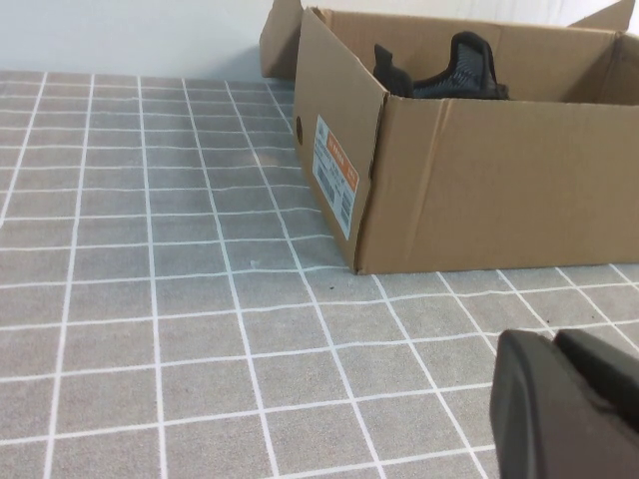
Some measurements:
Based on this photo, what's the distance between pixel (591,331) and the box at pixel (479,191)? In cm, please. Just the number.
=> 11.5
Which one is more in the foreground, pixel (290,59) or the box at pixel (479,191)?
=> box at pixel (479,191)
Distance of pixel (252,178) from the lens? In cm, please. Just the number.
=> 51.7
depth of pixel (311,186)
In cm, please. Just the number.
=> 51.0
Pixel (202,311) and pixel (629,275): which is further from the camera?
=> pixel (629,275)
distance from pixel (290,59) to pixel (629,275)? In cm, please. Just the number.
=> 42.1
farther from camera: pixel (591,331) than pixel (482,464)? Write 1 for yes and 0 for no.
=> 1
